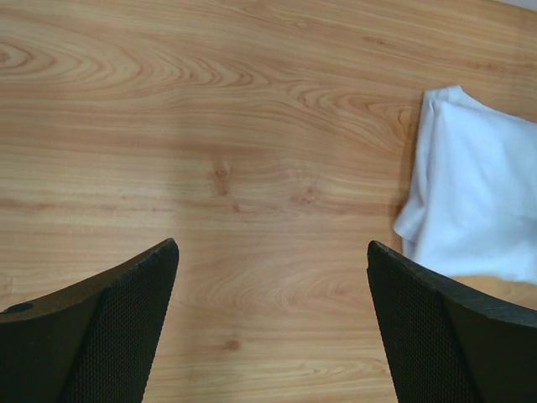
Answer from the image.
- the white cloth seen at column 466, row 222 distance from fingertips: 30 centimeters
